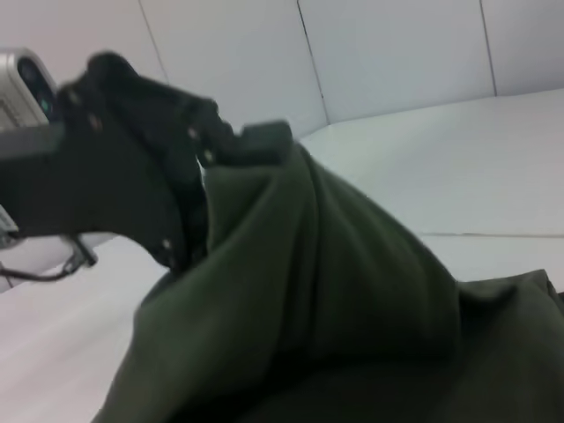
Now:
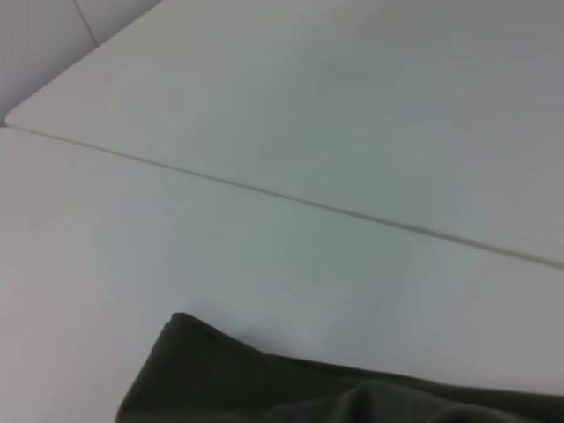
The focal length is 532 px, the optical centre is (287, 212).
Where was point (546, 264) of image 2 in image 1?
[534, 236]
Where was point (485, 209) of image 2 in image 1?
[492, 219]
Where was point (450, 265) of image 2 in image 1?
[465, 245]
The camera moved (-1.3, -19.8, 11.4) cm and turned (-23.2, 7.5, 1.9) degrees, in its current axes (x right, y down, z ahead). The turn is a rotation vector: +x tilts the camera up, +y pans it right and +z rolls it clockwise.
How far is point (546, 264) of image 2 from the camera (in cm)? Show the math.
Match in image 1: (534, 236)
Lens distortion: small
Without the rotation = (534, 236) rotated by (23.2, -7.5, -1.9) degrees = (464, 9)
Shift in y = 9 − 264 = -255 px
Pixels from centre = 9 − 212 = -203 px
Depth = (focal length × move down − pixels from centre × move ahead) / shift = (532 × (-19.8) − (-203) × 11.4) / (-255) = (-10533.6 − (-2314.2)) / (-255) = -8219.4 / (-255) = 32.2 cm
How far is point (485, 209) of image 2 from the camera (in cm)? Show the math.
Match in image 1: (492, 219)
Lens distortion: small
Without the rotation = (492, 219) rotated by (23.2, -7.5, -1.9) degrees = (424, -10)
Shift in y = -10 − 209 = -219 px
Pixels from centre = -10 − 212 = -222 px
Depth = (focal length × move down − pixels from centre × move ahead) / shift = (532 × (-19.8) − (-222) × 11.4) / (-219) = (-10533.6 − (-2530.8)) / (-219) = -8002.8 / (-219) = 36.5 cm
